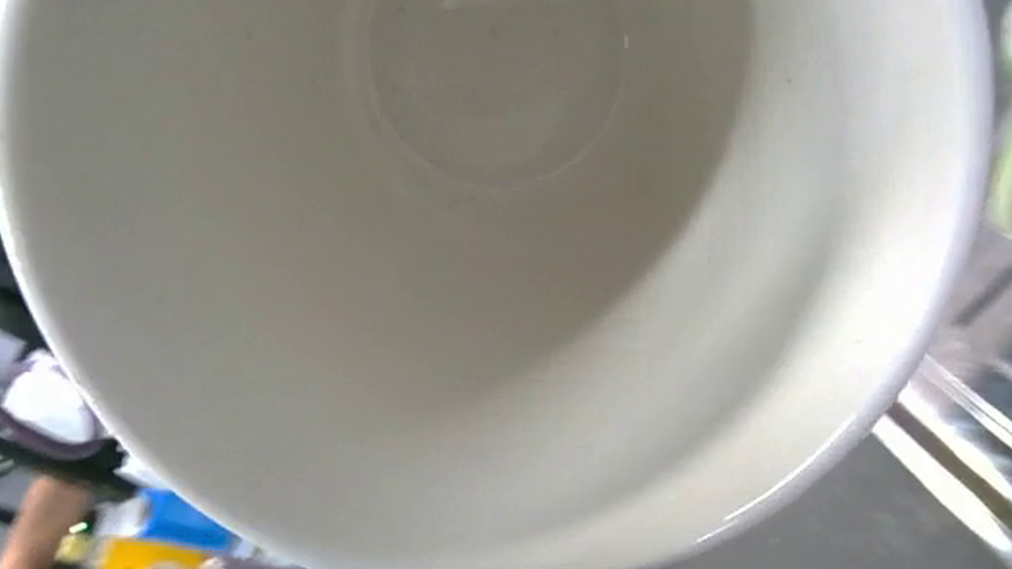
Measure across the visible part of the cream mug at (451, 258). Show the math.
Real size ≈ 10.5 cm
Opposite edges: (12, 258), (962, 258)
Size in the image = 962 − 12 = 950 px
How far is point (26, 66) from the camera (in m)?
0.08
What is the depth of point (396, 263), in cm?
12.5
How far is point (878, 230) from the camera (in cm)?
9.1
